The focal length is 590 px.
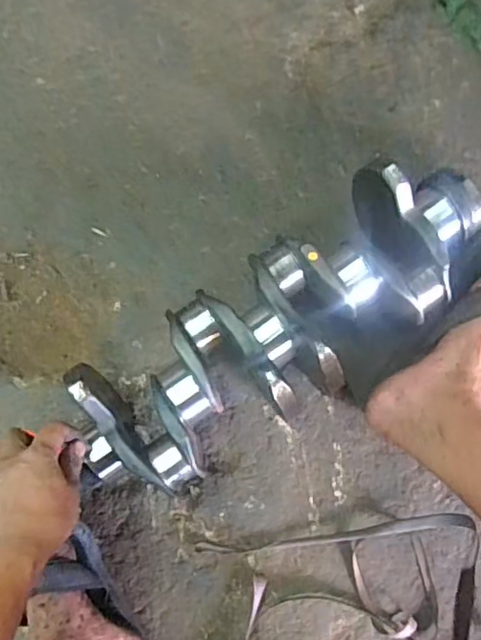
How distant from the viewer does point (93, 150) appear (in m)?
0.744

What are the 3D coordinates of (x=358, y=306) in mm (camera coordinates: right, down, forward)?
(118, -10, 593)

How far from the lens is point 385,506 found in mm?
630

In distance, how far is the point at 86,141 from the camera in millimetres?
747

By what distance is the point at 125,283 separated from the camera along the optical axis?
2.314ft

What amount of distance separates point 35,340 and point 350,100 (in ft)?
1.543

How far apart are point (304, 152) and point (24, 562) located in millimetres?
547

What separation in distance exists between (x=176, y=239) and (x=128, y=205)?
6.7cm

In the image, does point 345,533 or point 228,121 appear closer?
point 345,533

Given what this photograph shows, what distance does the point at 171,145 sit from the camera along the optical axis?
74.9 centimetres

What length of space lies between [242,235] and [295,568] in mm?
389

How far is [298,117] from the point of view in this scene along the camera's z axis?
0.750 m

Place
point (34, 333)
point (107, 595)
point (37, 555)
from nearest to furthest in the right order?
point (37, 555) < point (107, 595) < point (34, 333)

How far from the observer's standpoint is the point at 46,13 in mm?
787

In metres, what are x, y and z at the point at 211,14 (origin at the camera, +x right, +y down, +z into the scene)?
(-0.032, -0.354, 0.779)

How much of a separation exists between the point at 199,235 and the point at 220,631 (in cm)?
45.5

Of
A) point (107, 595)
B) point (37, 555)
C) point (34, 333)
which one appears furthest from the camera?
point (34, 333)

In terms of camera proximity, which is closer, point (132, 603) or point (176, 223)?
point (132, 603)

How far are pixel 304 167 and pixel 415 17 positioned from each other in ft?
0.740

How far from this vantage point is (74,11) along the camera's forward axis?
0.788 m

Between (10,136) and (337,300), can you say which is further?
(10,136)

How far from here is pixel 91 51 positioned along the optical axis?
0.775m

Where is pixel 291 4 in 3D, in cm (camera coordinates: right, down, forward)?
(6.3, -36.8, 78.1)
